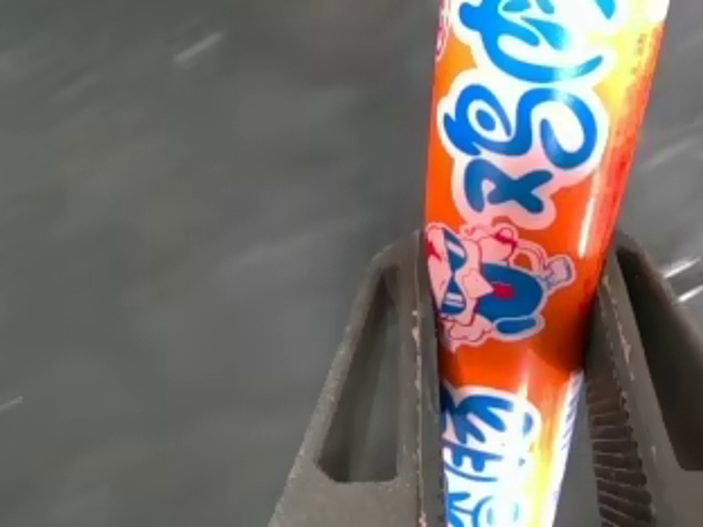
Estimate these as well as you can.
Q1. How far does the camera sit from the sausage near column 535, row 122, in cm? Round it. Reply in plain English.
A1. The range from the camera to the sausage near column 535, row 122 is 8 cm.

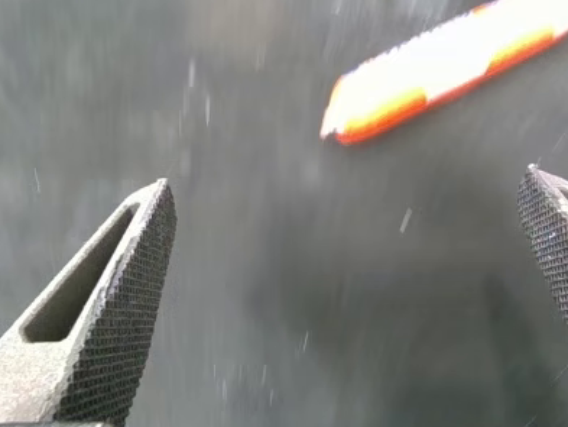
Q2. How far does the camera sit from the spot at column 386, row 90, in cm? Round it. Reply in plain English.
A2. The range from the camera to the spot at column 386, row 90 is 22 cm.

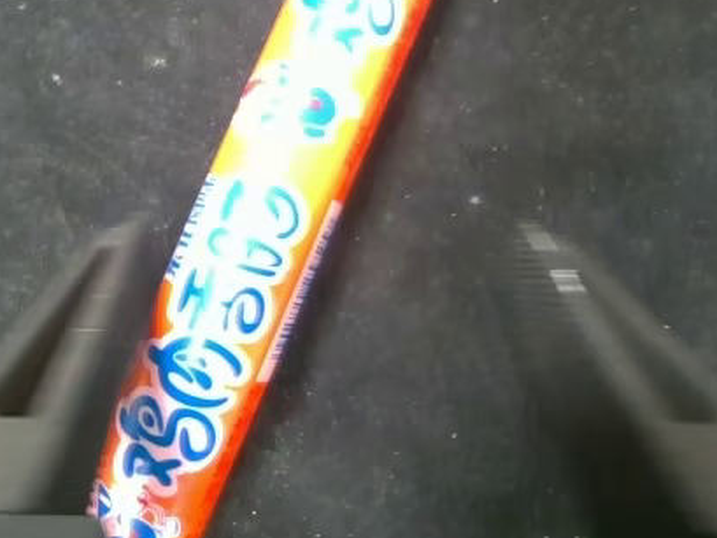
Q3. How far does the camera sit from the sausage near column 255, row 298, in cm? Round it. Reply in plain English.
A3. The range from the camera to the sausage near column 255, row 298 is 11 cm.

